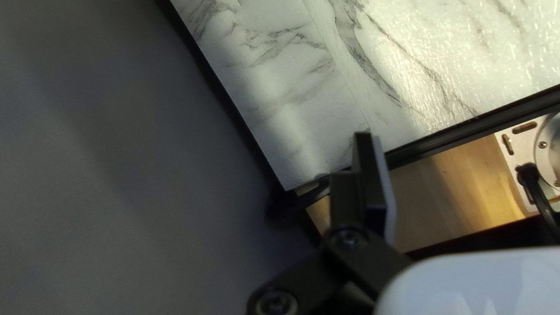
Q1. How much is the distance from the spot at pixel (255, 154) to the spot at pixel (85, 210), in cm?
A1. 28.1cm.

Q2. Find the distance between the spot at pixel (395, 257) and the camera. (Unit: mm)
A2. 99mm.

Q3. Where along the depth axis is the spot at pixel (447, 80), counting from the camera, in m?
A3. 0.540m.

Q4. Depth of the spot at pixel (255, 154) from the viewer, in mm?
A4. 673mm.

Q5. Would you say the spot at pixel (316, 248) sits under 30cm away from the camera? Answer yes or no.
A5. No.

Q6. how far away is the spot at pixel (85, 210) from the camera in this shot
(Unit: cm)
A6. 43.6cm.

